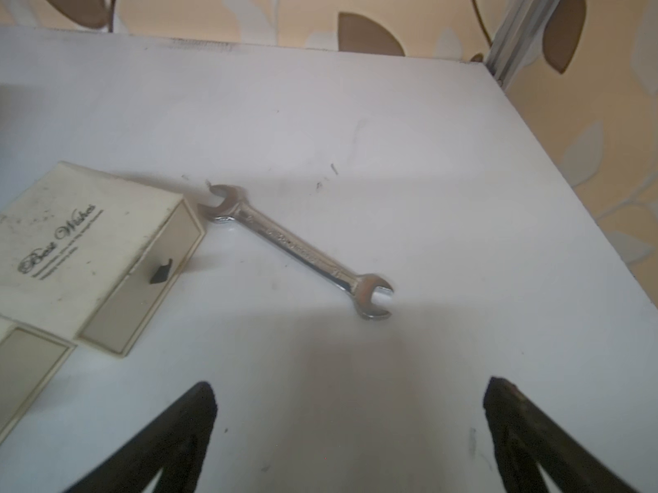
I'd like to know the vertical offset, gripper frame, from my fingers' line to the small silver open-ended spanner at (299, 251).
2 mm up

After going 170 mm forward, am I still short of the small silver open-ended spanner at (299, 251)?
No

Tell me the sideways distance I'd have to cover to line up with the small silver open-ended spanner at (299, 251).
30 mm to the left

